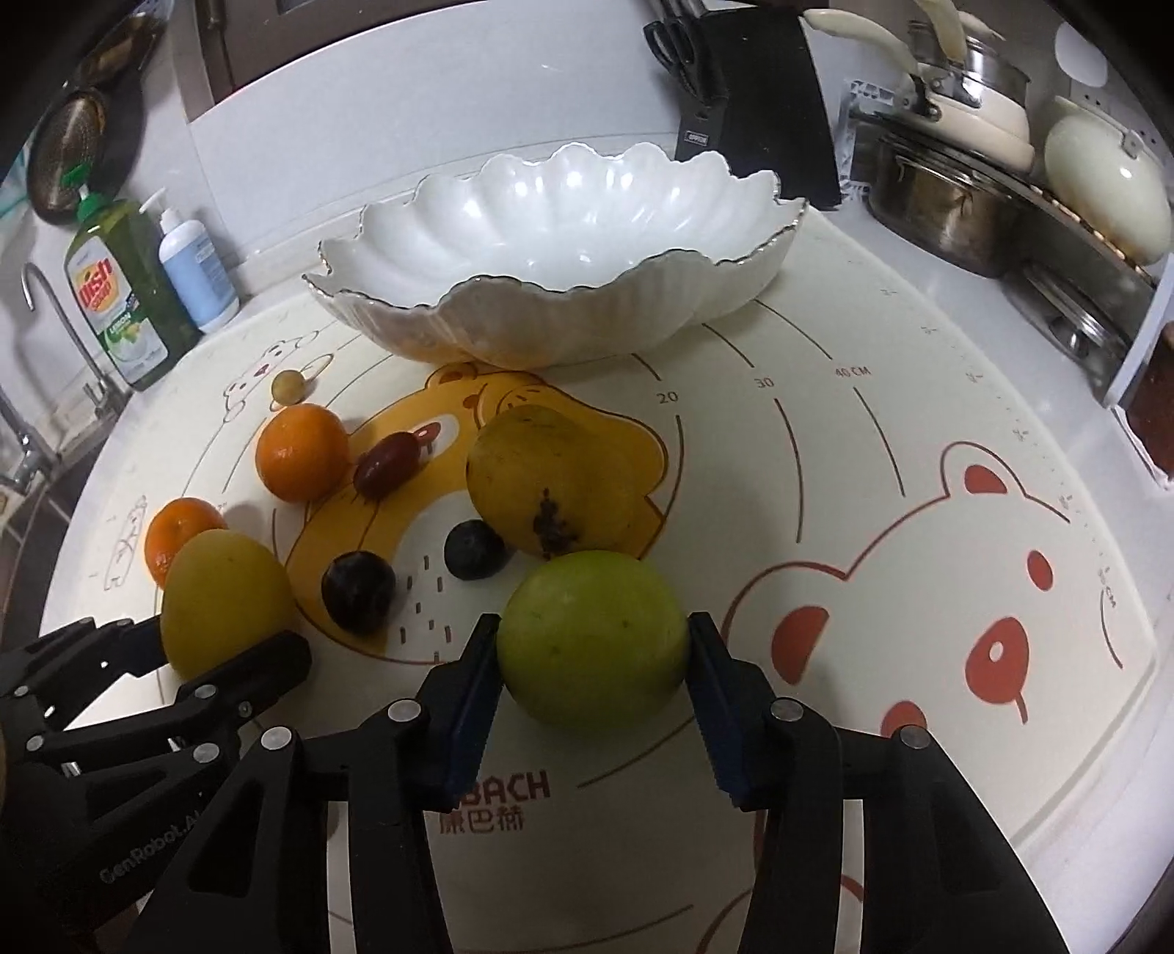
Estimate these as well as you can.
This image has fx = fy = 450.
<question>So if the green fruit at [593, 637] were to go to where the yellow fruit at [548, 485] is, what's that move in the camera's left/right, up/down and forward/back?
A) left 1.2 cm, then up 3.3 cm, then forward 3.1 cm
B) left 1.2 cm, then down 3.3 cm, then forward 3.1 cm</question>
<answer>A</answer>
<question>Quick one: the green fruit at [593, 637] wider than 2.3 cm?
A) No
B) Yes</question>
<answer>B</answer>
